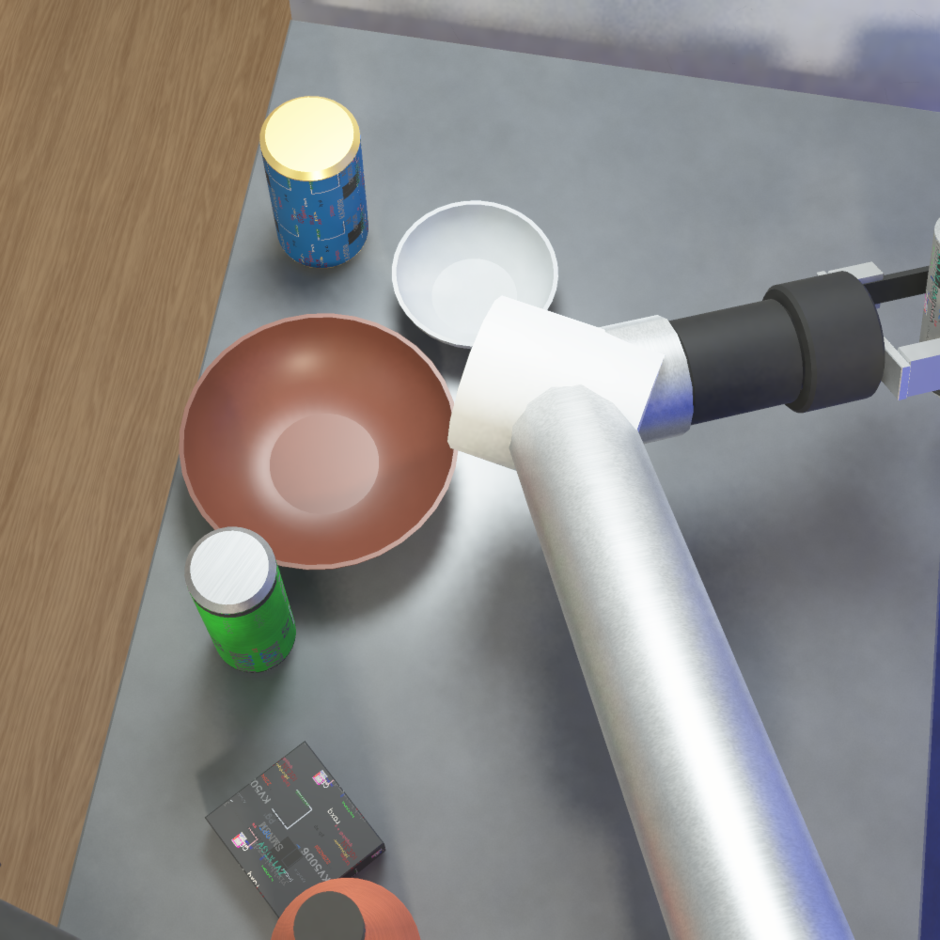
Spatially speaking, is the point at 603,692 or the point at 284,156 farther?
the point at 284,156

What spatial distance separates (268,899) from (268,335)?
37.0 cm

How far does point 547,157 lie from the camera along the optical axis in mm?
1198

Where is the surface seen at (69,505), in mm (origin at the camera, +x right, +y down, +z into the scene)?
(-493, 43, 1989)

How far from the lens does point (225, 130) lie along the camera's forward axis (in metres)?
2.202

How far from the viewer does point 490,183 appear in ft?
3.899

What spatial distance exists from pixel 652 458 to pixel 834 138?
29.9 cm

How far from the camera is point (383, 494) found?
1.087 m

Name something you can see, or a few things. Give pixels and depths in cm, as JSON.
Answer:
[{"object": "bowl", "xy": [470, 268], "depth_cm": 115.6}]

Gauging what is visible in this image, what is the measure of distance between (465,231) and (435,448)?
173 millimetres

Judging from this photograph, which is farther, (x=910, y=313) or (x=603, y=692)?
(x=910, y=313)

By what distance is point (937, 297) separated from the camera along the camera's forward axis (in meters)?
0.978

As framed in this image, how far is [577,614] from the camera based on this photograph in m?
0.798

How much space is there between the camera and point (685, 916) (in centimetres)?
66.6

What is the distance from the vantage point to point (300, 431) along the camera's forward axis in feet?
3.627

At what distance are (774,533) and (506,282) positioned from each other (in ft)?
0.851

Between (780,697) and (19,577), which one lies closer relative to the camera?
(780,697)

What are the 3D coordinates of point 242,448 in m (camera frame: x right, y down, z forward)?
(-0.154, -0.014, 1.095)
